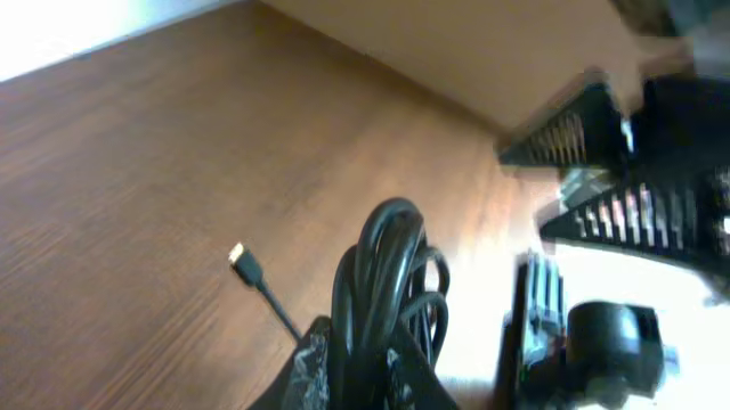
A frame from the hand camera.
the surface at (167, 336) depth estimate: 352mm
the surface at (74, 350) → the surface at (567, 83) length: 845mm
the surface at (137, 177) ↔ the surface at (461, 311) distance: 440mm
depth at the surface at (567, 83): 719mm
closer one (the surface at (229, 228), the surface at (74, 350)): the surface at (74, 350)
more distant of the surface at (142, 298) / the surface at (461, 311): the surface at (461, 311)
